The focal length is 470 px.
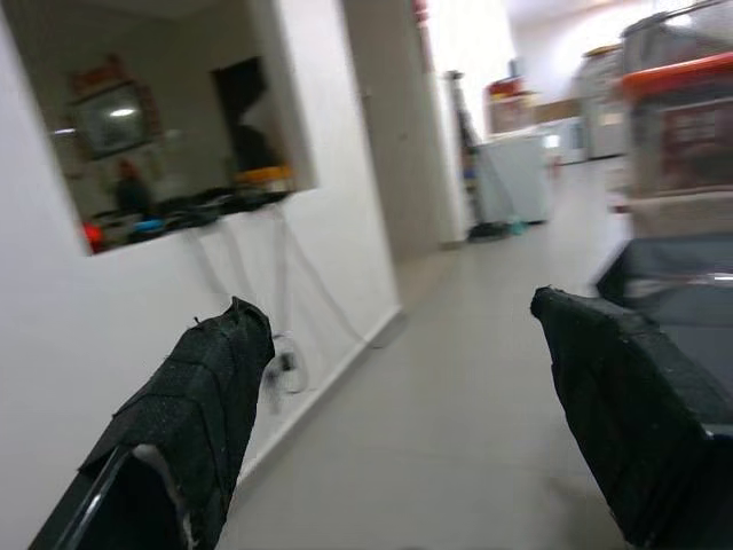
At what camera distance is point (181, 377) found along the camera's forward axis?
0.238ft

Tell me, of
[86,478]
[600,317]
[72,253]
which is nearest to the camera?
[86,478]

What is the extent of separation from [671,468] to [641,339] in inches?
0.75

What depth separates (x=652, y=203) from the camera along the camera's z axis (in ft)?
3.454

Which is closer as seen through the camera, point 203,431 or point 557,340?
point 203,431

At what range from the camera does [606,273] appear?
870 mm

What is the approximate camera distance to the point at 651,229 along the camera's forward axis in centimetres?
107.0

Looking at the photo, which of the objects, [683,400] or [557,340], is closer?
[683,400]

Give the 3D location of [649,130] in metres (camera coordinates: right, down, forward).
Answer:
(0.637, -0.338, 1.060)

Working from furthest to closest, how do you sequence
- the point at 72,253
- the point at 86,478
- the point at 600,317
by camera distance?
the point at 72,253, the point at 600,317, the point at 86,478

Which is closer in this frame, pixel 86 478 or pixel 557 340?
pixel 86 478

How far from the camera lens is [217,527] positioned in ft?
0.249

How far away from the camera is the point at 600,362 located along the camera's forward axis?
8.0cm

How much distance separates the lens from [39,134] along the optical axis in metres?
0.914

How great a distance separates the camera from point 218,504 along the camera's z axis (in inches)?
2.99

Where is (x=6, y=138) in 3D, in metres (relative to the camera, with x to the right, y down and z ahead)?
(-0.684, -0.261, 0.865)

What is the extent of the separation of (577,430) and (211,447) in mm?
66

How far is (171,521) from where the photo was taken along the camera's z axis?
0.214 feet

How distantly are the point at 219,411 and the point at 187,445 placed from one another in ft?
0.033

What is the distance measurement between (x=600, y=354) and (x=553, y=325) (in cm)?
1.9

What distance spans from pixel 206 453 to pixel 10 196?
40.97 inches

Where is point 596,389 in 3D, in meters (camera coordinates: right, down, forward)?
(0.039, 0.019, 0.081)
